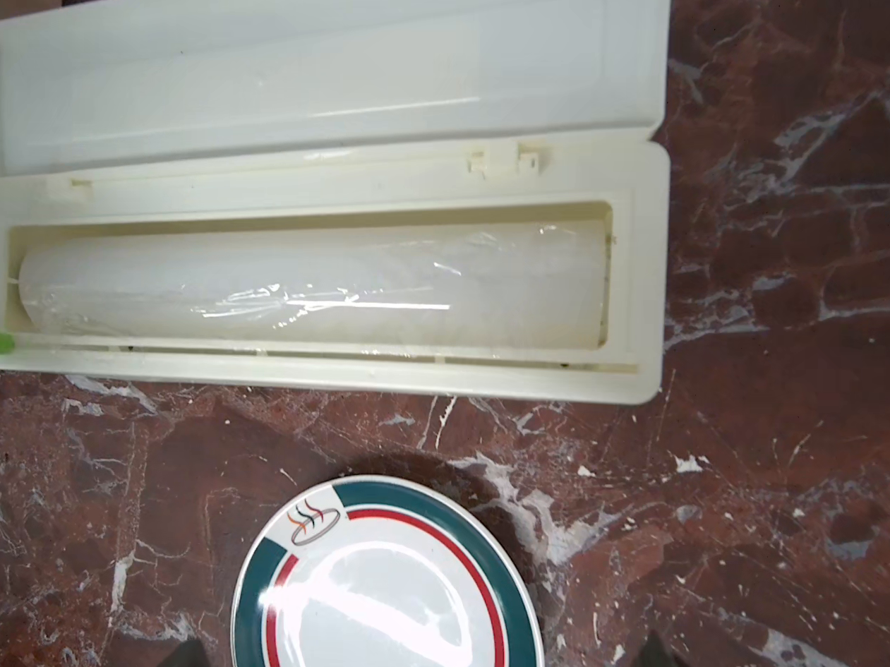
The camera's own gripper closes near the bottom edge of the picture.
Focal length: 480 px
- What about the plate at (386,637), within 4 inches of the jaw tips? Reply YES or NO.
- NO.
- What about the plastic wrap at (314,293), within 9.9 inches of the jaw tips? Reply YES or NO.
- YES.
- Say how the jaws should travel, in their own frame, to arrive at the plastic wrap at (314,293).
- 1.9 inches to the left; 1.1 inches up; 5.8 inches forward.
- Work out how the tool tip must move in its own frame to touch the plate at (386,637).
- 0.8 inches to the left; 6.2 inches down; 4.9 inches forward.
